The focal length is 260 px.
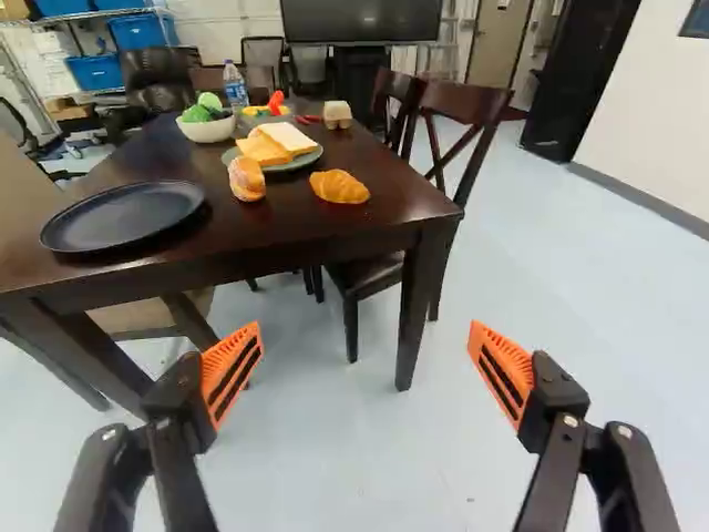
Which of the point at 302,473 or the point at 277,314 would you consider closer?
the point at 302,473

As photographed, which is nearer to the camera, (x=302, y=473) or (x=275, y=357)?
(x=302, y=473)

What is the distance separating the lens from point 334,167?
0.655 m

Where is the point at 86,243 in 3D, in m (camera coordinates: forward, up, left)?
(0.404, 0.055, 0.434)

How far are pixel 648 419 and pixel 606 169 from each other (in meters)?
2.434

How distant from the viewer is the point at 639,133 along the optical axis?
81.69 inches

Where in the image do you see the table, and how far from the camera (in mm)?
(332, 226), 456 mm

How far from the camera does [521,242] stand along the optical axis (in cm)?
166.9

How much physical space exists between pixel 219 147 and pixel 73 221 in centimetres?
44.0

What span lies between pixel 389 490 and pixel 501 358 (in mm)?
826

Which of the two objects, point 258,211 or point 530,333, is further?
point 530,333

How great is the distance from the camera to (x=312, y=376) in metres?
0.995

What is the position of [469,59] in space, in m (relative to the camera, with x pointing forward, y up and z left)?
(4.185, 3.513, -1.681)

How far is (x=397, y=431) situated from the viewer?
85.8 centimetres

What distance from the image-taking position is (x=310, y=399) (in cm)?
93.4

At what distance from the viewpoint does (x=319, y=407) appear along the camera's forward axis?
3.000ft

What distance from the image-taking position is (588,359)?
3.478 feet

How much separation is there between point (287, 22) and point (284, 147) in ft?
9.311
